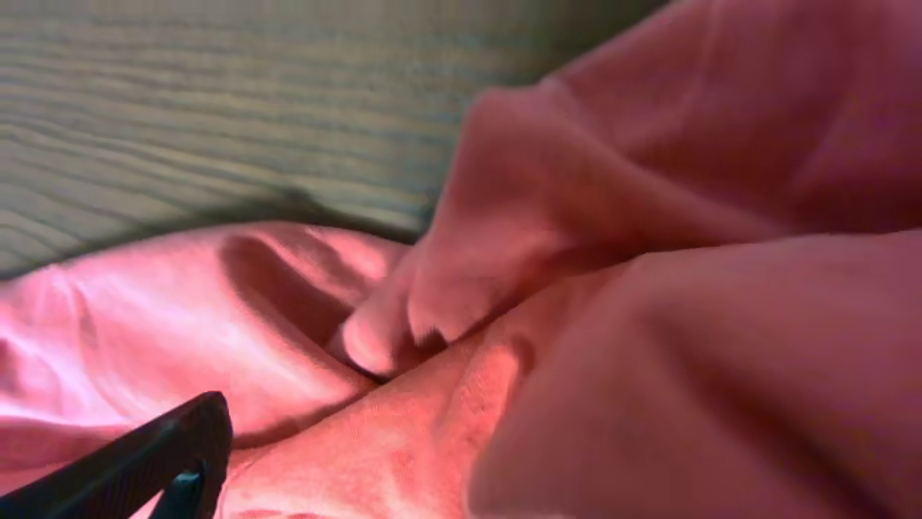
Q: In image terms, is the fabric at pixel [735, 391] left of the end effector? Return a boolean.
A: False
